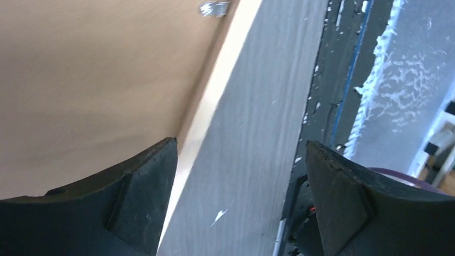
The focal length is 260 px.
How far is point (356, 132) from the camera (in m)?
0.370
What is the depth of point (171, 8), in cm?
14.6
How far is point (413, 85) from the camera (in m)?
0.424
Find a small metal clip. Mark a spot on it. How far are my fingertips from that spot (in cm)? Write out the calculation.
Where the fingertips would meet: pixel (240, 143), depth ≈ 14.9 cm
Small metal clip: pixel (212, 8), depth ≈ 15.8 cm
Forward = object depth − fingertip depth = 15.8 − 14.9 = 0.9 cm
Right of the fingertips ≈ -1.7 cm
Down from the fingertips ≈ -8.1 cm
Distance = √(forward² + right² + down²) = √(0.9² + (-1.7)² + (-8.1)²) = 8.3 cm
